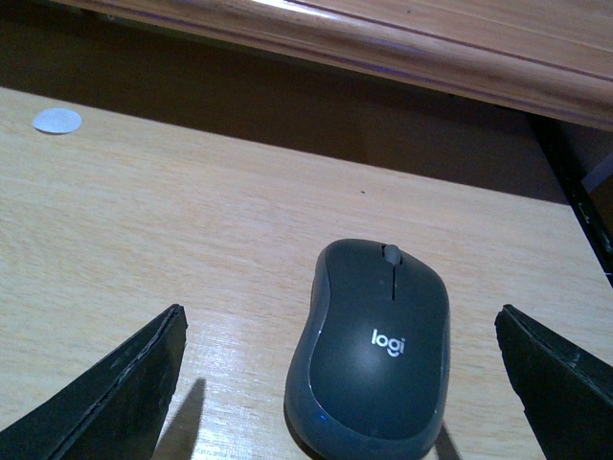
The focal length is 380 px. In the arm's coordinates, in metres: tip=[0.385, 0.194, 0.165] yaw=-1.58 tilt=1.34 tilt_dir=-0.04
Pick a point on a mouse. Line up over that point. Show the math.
Mouse: at (374, 355)
Where the gripper would land: (316, 374)
Error right in the picture ≈ 0.018 m
Error up in the picture ≈ 0.005 m
Picture right, in the arm's axes = (cos(yaw), sin(yaw)) = (cos(-1.58), sin(-1.58)) = (-0.009, -1.000)
Picture up, in the arm's axes = (-sin(yaw), cos(yaw)) = (1.000, -0.009)
Move = error right × picture right + error up × picture up = 0.018 × (-0.009, -1.000) + 0.005 × (1.000, -0.009) = (0.005, -0.018) m
New position = tip + move = (0.385, 0.194) + (0.005, -0.018) = (0.390, 0.176) m
Length of the move = √(0.005² + (-0.018)²) = 0.019 m
Lined up before the move (within 0.02 m)? 0.019 < 0.02, so yes
